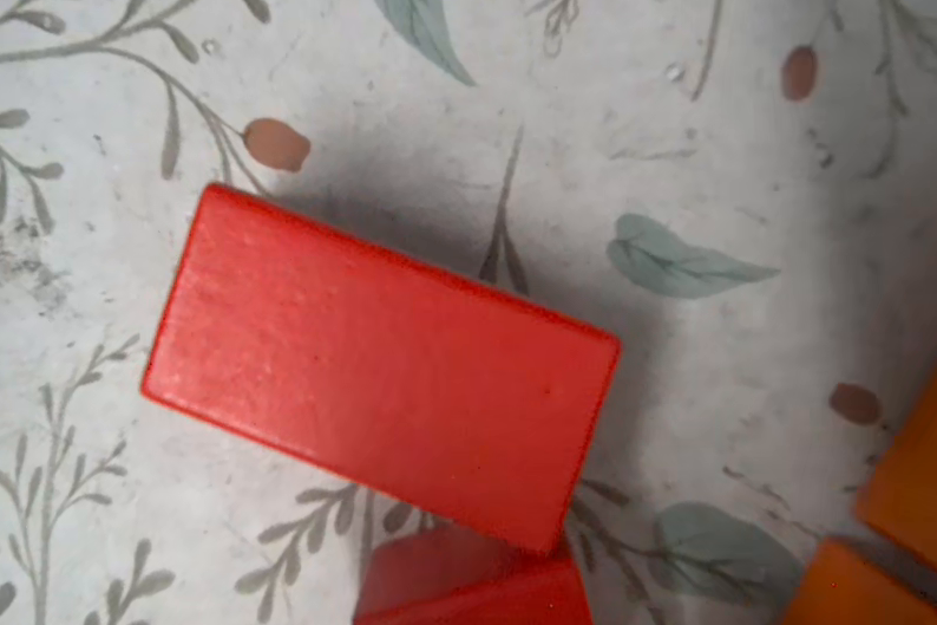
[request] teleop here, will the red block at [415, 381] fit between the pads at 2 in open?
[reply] Yes.
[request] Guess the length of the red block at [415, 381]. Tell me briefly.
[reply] 2.2 in, roughly.
